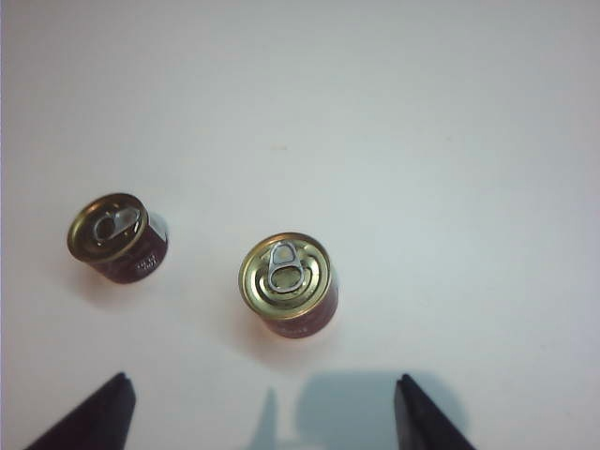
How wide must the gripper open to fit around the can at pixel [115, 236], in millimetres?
~64 mm
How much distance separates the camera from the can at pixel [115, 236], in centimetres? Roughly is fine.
~28 cm
